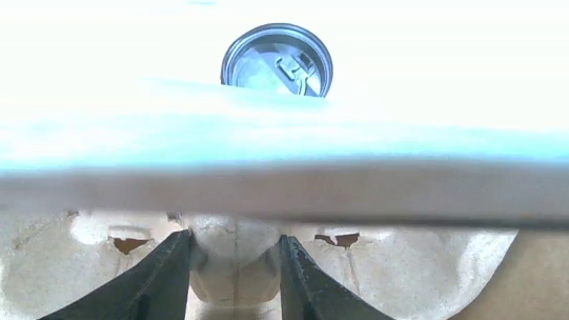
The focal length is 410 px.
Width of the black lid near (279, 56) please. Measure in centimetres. Looks like 5.7 cm.
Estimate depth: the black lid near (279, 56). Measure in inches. The camera is 14.1 in from the black lid near (279, 56).
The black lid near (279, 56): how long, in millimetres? I'd guess 89 mm.
